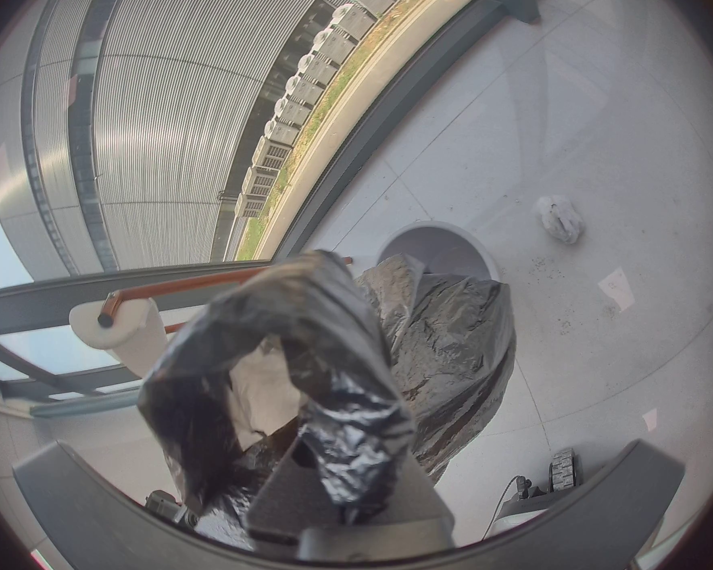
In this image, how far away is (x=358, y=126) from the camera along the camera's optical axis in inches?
23.05

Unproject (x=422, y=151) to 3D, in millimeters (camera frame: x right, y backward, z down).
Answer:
(189, -513, -373)

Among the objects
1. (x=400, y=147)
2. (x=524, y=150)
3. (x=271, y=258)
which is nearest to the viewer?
(x=524, y=150)

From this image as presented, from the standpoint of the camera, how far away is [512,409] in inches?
16.91

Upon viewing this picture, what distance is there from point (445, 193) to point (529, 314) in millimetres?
361

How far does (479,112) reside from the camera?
1.271 ft

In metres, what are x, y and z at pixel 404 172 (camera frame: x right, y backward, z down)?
(0.144, -0.563, -0.331)

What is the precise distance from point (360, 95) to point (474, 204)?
0.473m

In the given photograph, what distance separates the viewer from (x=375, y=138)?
57.5cm

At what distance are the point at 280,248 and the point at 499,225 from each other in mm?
915

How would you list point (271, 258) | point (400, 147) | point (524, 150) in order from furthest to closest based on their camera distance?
point (271, 258) → point (400, 147) → point (524, 150)

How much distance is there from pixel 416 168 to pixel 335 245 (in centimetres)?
40.8

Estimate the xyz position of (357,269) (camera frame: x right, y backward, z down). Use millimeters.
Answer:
(4, -735, -56)

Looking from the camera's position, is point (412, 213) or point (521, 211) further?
point (412, 213)

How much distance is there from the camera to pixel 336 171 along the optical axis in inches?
26.61

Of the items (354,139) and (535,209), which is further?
(354,139)

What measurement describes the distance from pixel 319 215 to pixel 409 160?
1.347ft

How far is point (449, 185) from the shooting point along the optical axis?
1.594ft

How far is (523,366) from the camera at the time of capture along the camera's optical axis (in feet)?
1.352

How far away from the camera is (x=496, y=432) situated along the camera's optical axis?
0.456 metres

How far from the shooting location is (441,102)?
1.455ft

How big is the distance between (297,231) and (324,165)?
0.306 m

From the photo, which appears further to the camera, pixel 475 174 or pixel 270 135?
pixel 270 135
